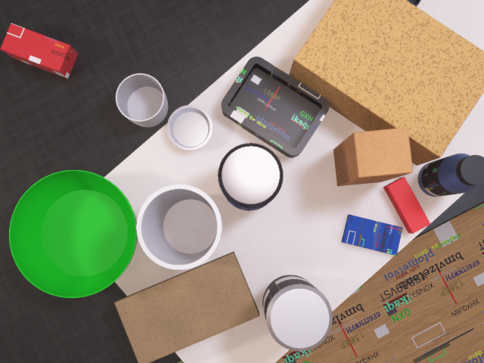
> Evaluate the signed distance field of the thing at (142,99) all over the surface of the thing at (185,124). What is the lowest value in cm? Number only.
0.7
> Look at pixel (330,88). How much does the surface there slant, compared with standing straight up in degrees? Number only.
1
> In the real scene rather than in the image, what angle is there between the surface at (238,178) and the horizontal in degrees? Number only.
0
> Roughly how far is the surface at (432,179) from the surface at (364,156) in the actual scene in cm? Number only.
12.3
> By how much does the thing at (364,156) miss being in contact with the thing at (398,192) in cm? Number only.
0.6
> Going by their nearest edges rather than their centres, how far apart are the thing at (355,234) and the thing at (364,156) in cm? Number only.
3.5
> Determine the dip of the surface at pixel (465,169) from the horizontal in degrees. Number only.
1
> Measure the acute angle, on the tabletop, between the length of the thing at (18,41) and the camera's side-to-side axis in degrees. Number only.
21
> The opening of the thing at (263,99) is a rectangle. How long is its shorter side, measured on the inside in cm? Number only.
6.2
